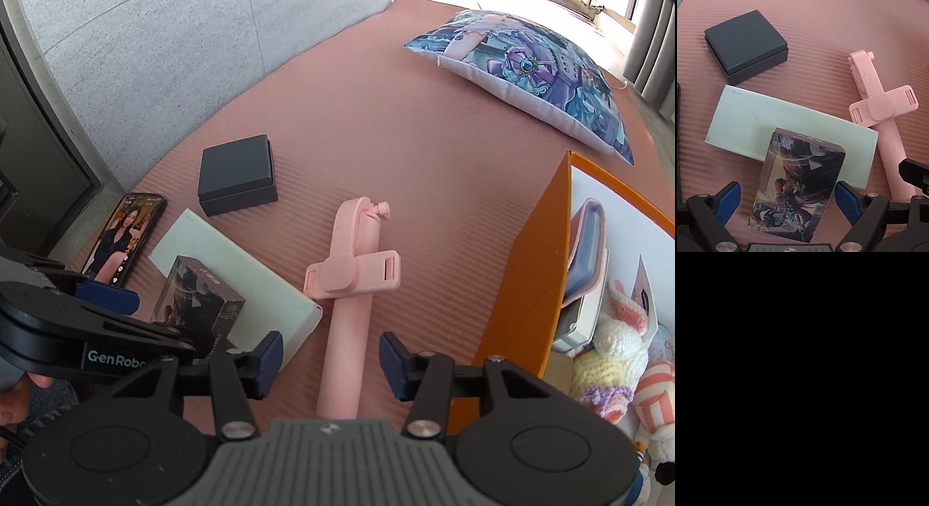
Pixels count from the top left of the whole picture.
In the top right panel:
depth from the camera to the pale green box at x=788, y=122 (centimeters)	18.1
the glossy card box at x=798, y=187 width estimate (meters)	0.052
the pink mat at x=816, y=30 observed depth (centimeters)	26.9
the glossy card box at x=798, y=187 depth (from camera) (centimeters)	14.7
